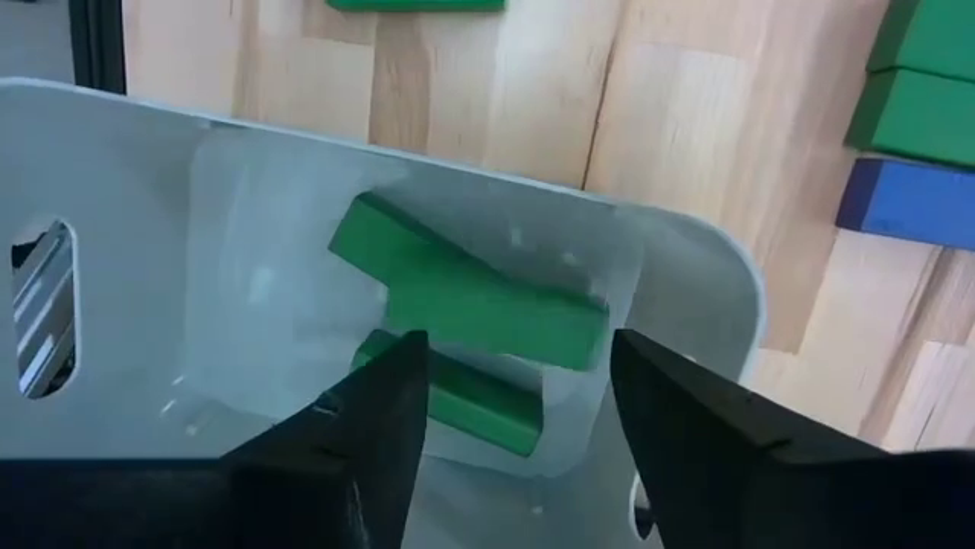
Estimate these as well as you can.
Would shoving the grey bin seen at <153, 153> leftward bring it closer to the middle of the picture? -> No
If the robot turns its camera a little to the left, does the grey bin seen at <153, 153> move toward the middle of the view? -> Yes
